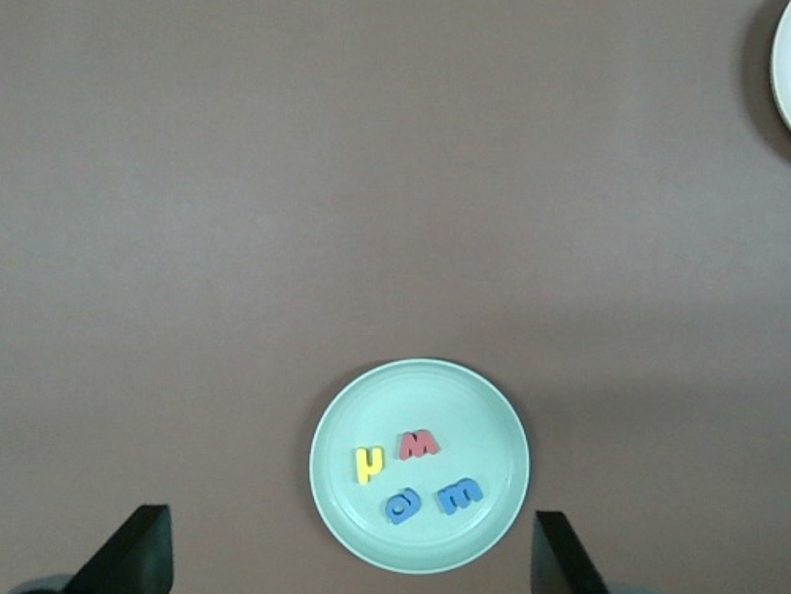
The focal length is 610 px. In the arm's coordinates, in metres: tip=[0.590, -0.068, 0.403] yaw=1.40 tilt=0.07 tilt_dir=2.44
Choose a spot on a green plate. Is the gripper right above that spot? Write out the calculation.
Green plate: pixel (428, 392)
Where the gripper would land: (366, 365)
Offset right in the image ≈ 0.057 m
Offset up in the image ≈ -0.027 m
Image right, in the arm's axes = (cos(yaw), sin(yaw)) = (cos(1.40), sin(1.40)) = (0.170, 0.985)
Image up, in the arm's axes = (-sin(yaw), cos(yaw)) = (-0.985, 0.170)
Move = offset right × image right + offset up × image up = 0.057 × (0.170, 0.985) + (-0.027) × (-0.985, 0.170) = (0.036, 0.052) m
Target = tip + move = (0.590, -0.068) + (0.036, 0.052) = (0.626, -0.016) m
Distance to move = √(0.036² + 0.052²) = 0.063 m
Lined up (within 0.02 m)? 0.063 ≥ 0.02, so no
